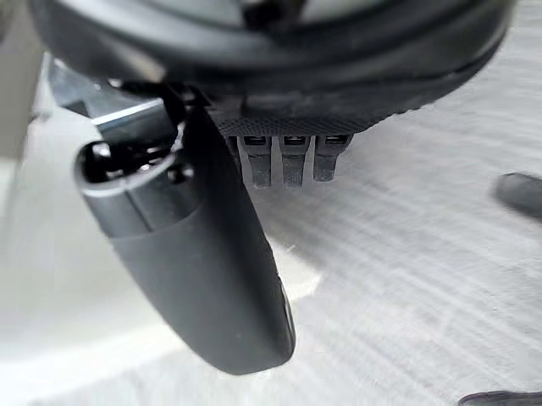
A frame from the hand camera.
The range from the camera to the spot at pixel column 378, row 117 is 2.9 in.
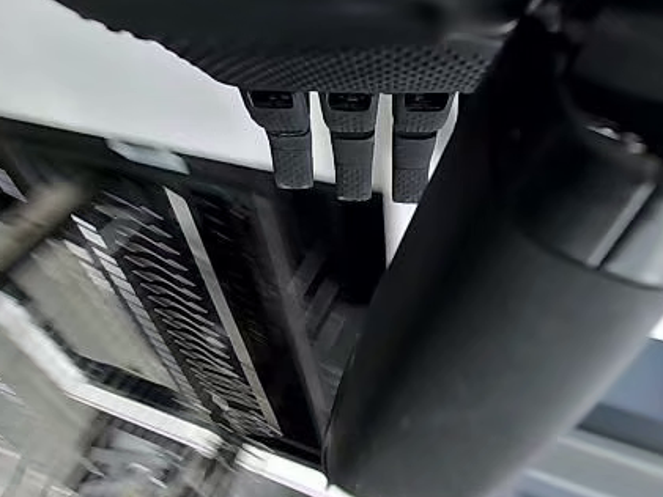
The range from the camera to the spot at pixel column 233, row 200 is 13.6 in.
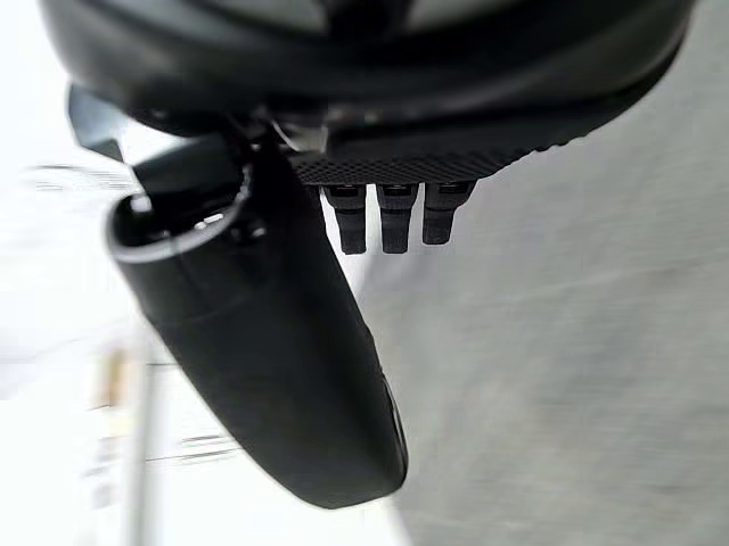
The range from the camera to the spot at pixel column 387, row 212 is 6.0 in.
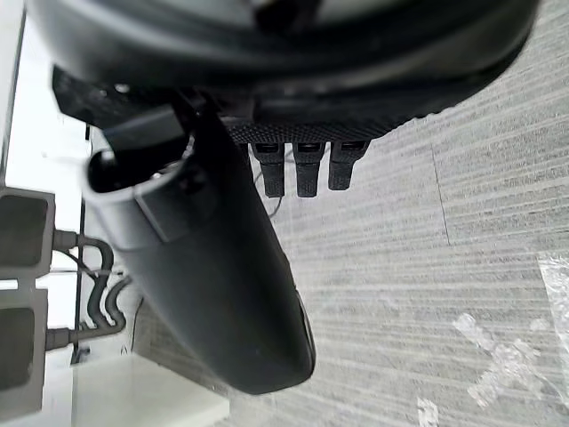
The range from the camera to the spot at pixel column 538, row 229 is 18.6 in.
